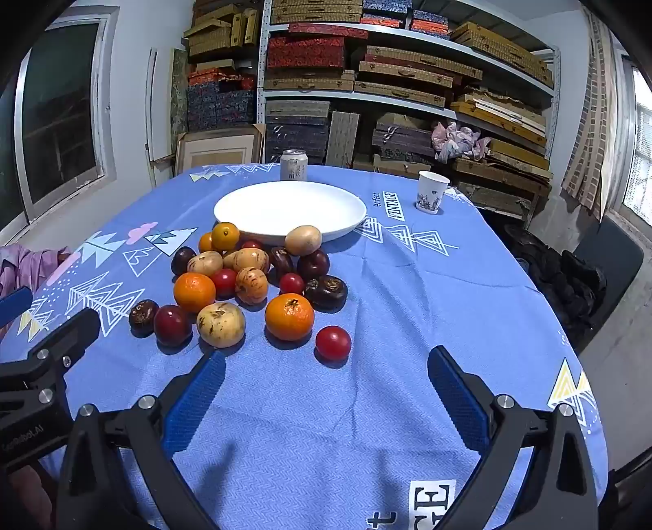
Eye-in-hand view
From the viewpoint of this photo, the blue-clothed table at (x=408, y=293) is 296 mm away.
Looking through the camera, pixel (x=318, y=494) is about 124 mm away.
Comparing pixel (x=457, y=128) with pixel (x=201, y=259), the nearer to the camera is pixel (x=201, y=259).
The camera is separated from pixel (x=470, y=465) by 134 mm.
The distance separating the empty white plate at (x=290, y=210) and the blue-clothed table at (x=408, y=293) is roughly 275 mm.
